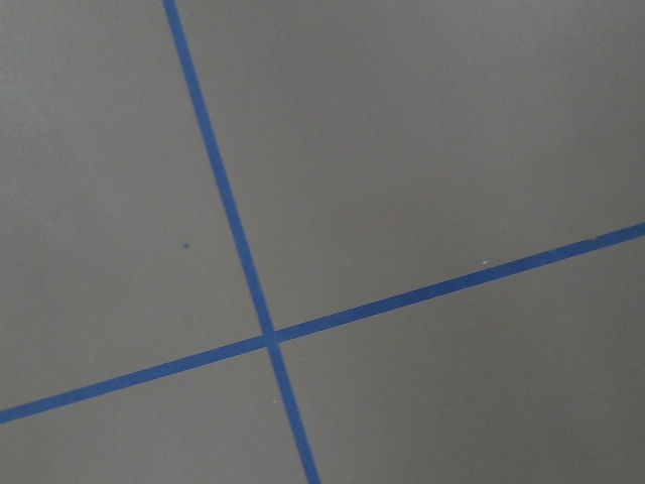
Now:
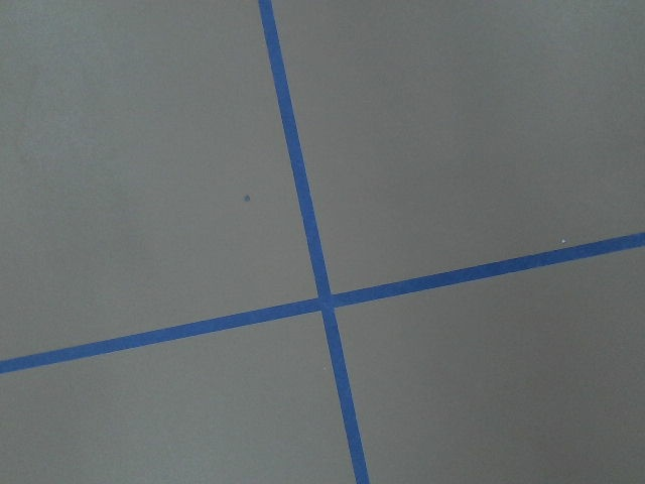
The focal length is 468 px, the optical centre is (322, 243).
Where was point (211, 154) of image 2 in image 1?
[149, 207]
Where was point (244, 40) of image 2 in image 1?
[172, 97]
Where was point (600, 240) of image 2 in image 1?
[519, 258]
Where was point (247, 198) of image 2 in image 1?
[186, 246]
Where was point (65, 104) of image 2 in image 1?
[6, 171]
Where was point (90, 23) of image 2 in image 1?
[24, 92]
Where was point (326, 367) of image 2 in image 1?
[275, 400]
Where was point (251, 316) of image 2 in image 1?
[201, 358]
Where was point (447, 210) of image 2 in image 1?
[376, 242]
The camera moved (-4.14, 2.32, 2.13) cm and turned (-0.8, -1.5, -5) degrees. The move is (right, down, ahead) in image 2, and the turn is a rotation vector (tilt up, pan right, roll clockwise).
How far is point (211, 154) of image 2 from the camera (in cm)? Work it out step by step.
In image 1: (149, 207)
Lens distortion: small
Without the rotation = (149, 207) rotated by (0.8, 1.5, 5) degrees = (167, 186)
Parallax in x = 167 − 211 = -44 px
Pixels from centre = 167 − 322 = -155 px
Depth = (focal length × move right − pixels from centre × move ahead) / parallax = (468 × (-4.14) − (-155) × 2.13) / (-44) = (-1937.52 − (-330.15)) / (-44) = -1607.37 / (-44) = 36.5 cm
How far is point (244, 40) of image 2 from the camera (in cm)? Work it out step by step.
In image 1: (172, 97)
Lens distortion: small
Without the rotation = (172, 97) rotated by (0.8, 1.5, 5) degrees = (198, 79)
Parallax in x = 198 − 244 = -46 px
Pixels from centre = 198 − 322 = -124 px
Depth = (focal length × move right − pixels from centre × move ahead) / parallax = (468 × (-4.14) − (-124) × 2.13) / (-46) = (-1937.52 − (-264.12)) / (-46) = -1673.4 / (-46) = 36.4 cm
